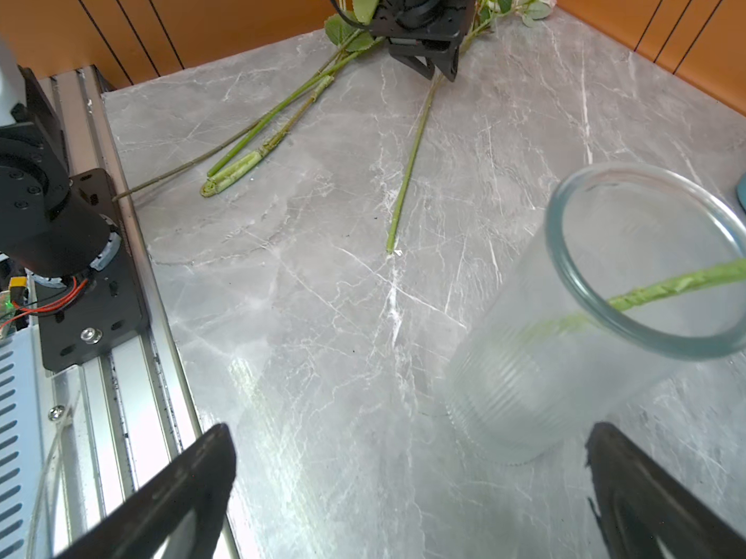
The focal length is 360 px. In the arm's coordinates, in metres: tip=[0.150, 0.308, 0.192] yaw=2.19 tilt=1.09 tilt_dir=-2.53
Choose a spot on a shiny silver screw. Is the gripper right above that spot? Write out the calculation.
Shiny silver screw: pixel (91, 334)
Where the gripper would land: (402, 483)
Error right in the image ≈ -0.245 m
Error up in the image ≈ 0.092 m
Image right, in the arm's axes = (cos(yaw), sin(yaw)) = (cos(2.19), sin(2.19)) = (-0.580, 0.814)
Image up, in the arm's axes = (-sin(yaw), cos(yaw)) = (-0.814, -0.580)
Move = error right × image right + error up × image up = -0.245 × (-0.580, 0.814) + 0.092 × (-0.814, -0.580) = (0.067, -0.253) m
Target = tip + move = (0.150, 0.308) + (0.067, -0.253) = (0.217, 0.055) m
Length of the move = √(0.067² + (-0.253)²) = 0.262 m
Lined up (within 0.02 m)? 0.262 ≥ 0.02, so no
